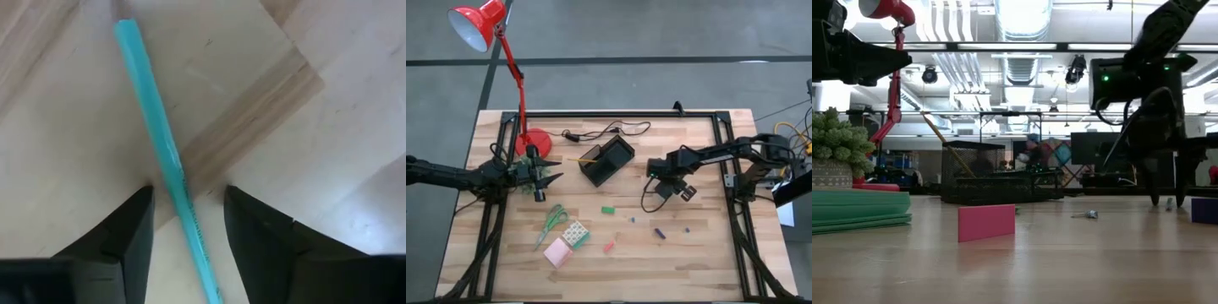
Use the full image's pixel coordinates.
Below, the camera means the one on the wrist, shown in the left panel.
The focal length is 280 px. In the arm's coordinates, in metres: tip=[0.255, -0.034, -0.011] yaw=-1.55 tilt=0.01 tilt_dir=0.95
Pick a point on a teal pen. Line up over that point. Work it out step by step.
Teal pen: at (156, 144)
Spot straight below the gripper: (194, 195)
Error right in the image: about -0.015 m
Error up in the image: about 0.021 m
Image right, in the arm's axes = (cos(yaw), sin(yaw)) = (cos(-1.55), sin(-1.55)) = (0.021, -1.000)
Image up, in the arm's axes = (-sin(yaw), cos(yaw)) = (1.000, 0.021)
Move = error right * image right + error up * image up = -0.015 * (0.021, -1.000) + 0.021 * (1.000, 0.021) = (0.021, 0.015) m
Goal = tip + move = (0.255, -0.034) + (0.021, 0.015) = (0.276, -0.019) m
Distance to move = sqrt(0.021^2 + 0.015^2) = 0.026 m
Lined up before the move (within 0.02 m)? 0.026 >= 0.02, so no
